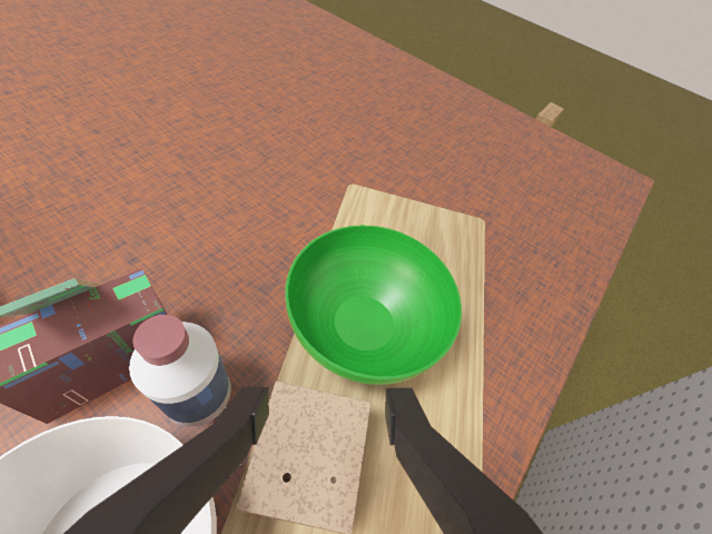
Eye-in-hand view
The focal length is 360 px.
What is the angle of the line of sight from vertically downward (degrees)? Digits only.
37
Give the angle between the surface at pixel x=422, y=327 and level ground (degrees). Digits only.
38
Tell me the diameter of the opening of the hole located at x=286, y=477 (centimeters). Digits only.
0.6
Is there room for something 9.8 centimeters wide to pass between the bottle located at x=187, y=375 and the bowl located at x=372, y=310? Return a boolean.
false
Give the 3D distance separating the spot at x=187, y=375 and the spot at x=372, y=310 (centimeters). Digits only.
20.6
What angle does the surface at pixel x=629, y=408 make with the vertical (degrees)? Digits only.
0
